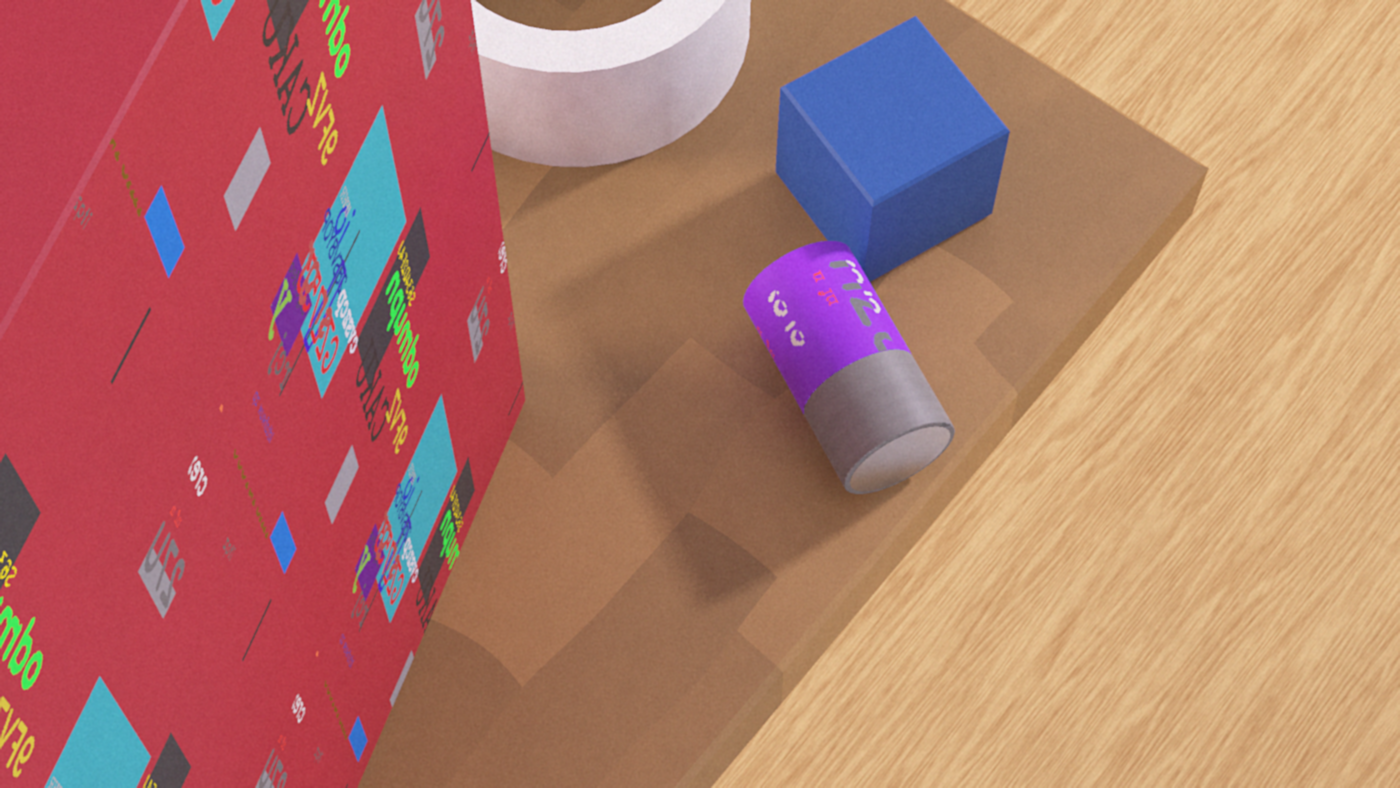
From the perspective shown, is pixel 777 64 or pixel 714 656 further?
pixel 777 64

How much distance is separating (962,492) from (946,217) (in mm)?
866

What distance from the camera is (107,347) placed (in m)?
0.367

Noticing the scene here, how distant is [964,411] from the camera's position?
2.159 feet

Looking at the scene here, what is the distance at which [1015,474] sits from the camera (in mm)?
1528

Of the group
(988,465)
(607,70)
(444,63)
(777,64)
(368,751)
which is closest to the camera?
(444,63)

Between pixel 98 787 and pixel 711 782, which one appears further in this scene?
pixel 711 782

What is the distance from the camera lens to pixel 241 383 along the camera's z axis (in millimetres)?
431

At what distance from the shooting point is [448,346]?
562mm

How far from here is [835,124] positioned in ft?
2.122

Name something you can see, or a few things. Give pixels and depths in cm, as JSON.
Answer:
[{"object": "battery", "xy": [848, 367], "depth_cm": 62.8}]

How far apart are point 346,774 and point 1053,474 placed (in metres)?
0.986

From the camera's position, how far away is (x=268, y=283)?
0.428 m

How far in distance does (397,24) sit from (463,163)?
7.6 cm

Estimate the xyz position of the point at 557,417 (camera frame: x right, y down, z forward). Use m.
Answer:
(-0.039, 0.006, 0.657)

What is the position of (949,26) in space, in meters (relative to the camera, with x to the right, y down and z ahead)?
(0.074, -0.110, 0.716)

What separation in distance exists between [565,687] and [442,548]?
4.8 centimetres

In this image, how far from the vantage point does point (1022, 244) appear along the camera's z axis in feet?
2.238
